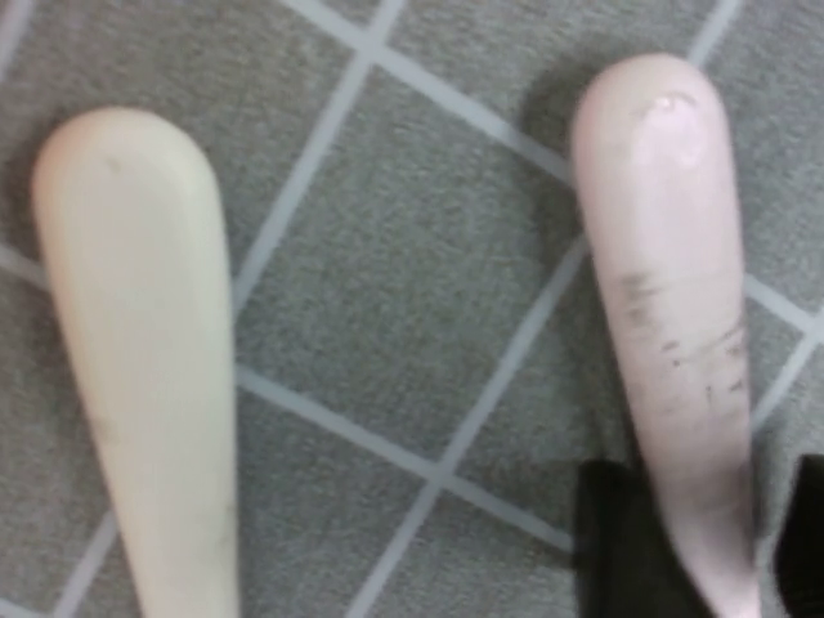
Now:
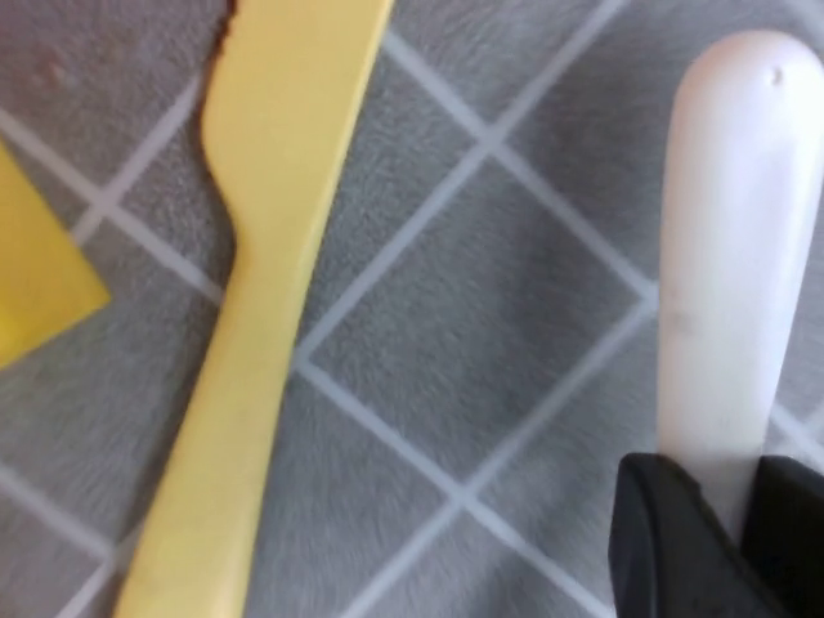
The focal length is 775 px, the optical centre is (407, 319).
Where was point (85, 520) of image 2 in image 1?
out of view
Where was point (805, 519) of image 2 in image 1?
on the gripper
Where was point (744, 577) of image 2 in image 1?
on the gripper
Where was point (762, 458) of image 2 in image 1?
on the gripper
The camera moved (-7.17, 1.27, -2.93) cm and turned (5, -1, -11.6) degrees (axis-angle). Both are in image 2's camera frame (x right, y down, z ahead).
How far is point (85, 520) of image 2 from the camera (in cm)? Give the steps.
Match in image 1: out of view, so can't triangulate
Depth ≈ 14.1 cm
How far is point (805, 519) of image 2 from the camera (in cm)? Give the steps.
Match in image 1: it moves with the camera, so can't triangulate
Depth ≈ 9.5 cm
